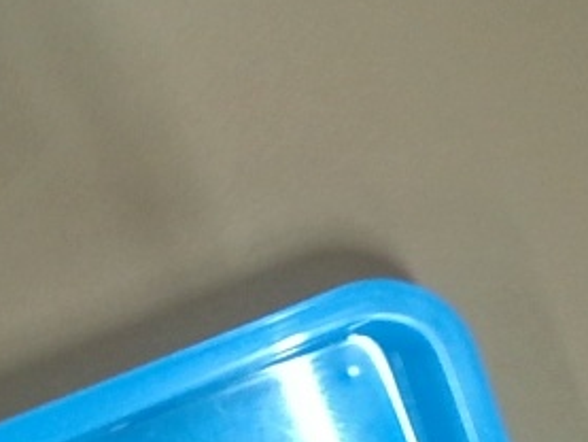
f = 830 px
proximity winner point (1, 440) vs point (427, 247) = point (1, 440)
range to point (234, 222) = 29.4 centimetres
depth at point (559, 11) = 31.4 centimetres
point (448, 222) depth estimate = 31.0 centimetres
